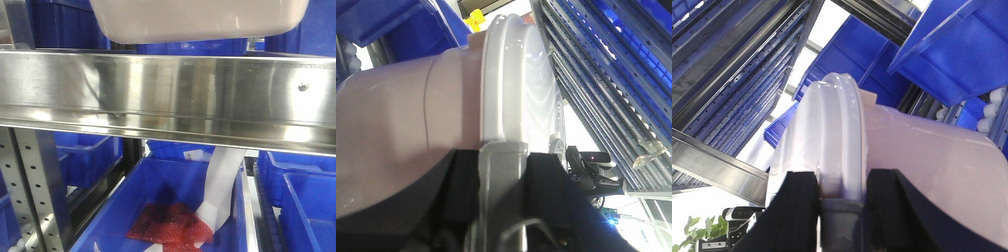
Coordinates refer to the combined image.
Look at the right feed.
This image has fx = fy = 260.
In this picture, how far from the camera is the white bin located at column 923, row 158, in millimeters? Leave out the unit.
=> 139
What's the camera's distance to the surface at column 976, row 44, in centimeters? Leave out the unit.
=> 42.2
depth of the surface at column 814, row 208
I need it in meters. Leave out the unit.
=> 0.091
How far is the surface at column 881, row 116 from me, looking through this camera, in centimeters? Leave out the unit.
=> 14.7
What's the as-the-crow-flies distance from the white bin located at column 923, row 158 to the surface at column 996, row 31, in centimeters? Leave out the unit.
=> 34.4
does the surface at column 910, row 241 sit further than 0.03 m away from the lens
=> Yes.
